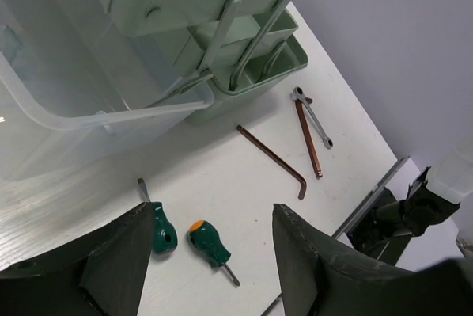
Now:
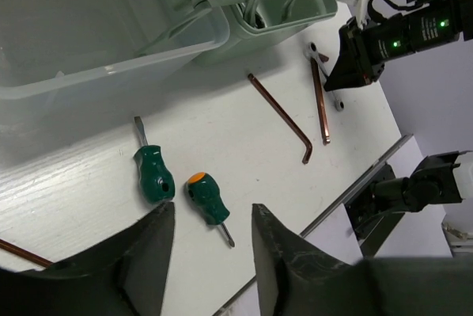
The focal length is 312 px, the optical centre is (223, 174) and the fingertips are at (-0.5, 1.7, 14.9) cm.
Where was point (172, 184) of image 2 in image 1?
[174, 234]
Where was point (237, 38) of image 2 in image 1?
[220, 100]
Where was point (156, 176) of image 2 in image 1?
[159, 229]
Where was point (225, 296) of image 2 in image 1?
out of view
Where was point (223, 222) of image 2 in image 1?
[226, 263]
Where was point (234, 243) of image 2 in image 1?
[239, 282]
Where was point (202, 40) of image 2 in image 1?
[194, 101]
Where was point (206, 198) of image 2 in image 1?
[206, 243]
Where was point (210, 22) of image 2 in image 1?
[196, 92]
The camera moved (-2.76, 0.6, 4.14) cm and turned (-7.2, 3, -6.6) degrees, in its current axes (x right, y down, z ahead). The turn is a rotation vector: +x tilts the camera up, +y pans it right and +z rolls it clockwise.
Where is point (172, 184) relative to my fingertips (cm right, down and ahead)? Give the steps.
Same point in image 1: (174, 234)
Lens distortion: small, but the shift is too small to rely on once the turn is undone
Depth ≈ 31.6 cm
Right of the camera = (x - centre x) * depth / focal length = (172 - 223) * 31.6 / 312 = -5.2 cm
Down from the camera = (y - centre y) * depth / focal length = (184 - 174) * 31.6 / 312 = 1.0 cm
Offset = (right, down, depth) - fingertips = (-5.2, 1.0, 31.6) - (-0.5, 1.7, 14.9) = (-4.7, -0.7, 16.7) cm
Would closing now pinch that exact spot? no
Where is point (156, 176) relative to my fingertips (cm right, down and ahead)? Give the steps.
Same point in image 1: (159, 229)
Lens distortion: small
Without the rotation = (159, 229) rotated by (7.2, -3, 6.6) degrees = (139, 181)
Parallax in x = 139 - 156 = -17 px
Pixels from centre = 139 - 223 = -84 px
Depth = (focal length * move right - pixels from centre * move ahead) / parallax = (312 * (-2.76) - (-84) * 4.14) / (-17) = (-861.12 - (-347.76)) / (-17) = -513.36 / (-17) = 30.2 cm
Right of the camera = (x - centre x) * depth / focal length = (156 - 223) * 30.2 / 312 = -6.5 cm
Down from the camera = (y - centre y) * depth / focal length = (176 - 174) * 30.2 / 312 = 0.2 cm
Offset = (right, down, depth) - fingertips = (-6.5, 0.2, 30.2) - (-0.5, 1.7, 14.9) = (-6.0, -1.5, 15.3) cm
Would closing now pinch that exact spot? no
